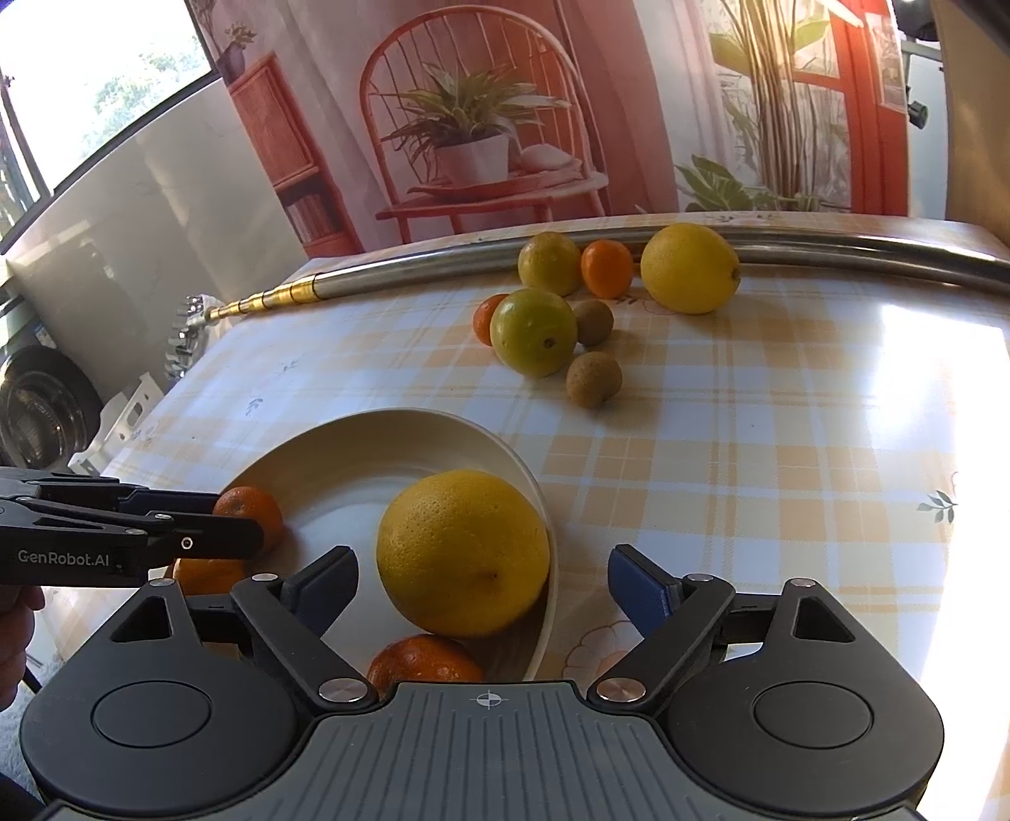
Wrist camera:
### the green apple at (534,329), width
(Unit: mm) No need to be exact. Just the number.
53

### Estimate how far from the lens the large lemon at (689,266) is. (Unit: mm) No need to be exact. Just the number.
265

### Tell me the distance from the viewpoint to the green apple at (534,329). (Unit: mm) No need to be exact. Just the number.
273

### how far apart the green apple at (534,329) and the large lemon at (689,266)
(Unit: mm) No need to be exact. Just the number.
109

